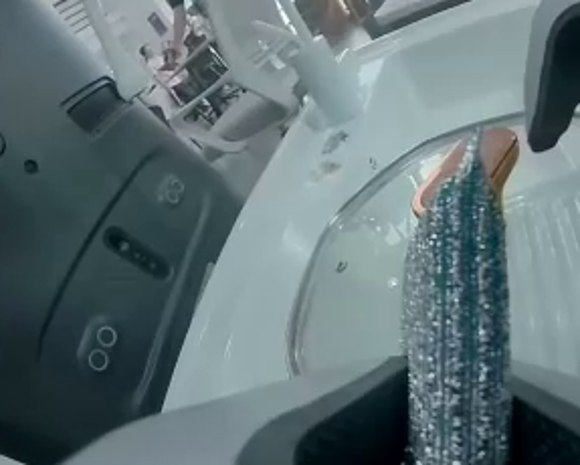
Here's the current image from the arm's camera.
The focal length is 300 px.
Need the farther of point <556, 55> and point <275, 300> from the camera. Answer in a sentence.
Answer:
Point <275, 300> is deeper.
Need the farther of point <340, 1> and point <267, 344> from the camera. Answer in a sentence.
Answer:
Point <340, 1> is deeper.
Need the farther of point <267, 11> and point <294, 275> from the camera. Answer in a sentence.
Answer:
Point <267, 11> is deeper.
I'm wondering how far point <556, 55> is from point <340, 1>. Tell me briefly.
Answer:
Somewhere around 505.9 cm.
Depth to point <439, 298>, please. Tell me briefly.
Answer:
Maybe 6.3 cm.
